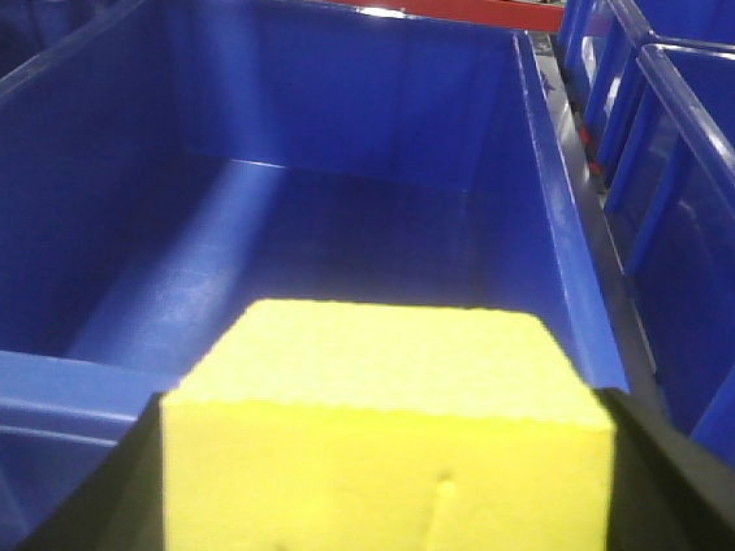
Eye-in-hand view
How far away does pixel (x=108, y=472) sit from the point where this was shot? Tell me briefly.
Pixel (x=108, y=472) sits about 85 mm away.
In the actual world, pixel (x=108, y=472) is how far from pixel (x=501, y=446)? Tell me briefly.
~50 mm
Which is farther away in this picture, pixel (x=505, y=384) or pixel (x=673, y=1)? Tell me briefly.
Pixel (x=673, y=1), by depth.
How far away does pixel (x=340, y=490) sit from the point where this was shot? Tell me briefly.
Its depth is about 75 mm.
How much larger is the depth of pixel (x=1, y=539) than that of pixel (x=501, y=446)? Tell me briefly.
by 234 mm
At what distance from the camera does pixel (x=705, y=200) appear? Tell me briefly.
441 mm.
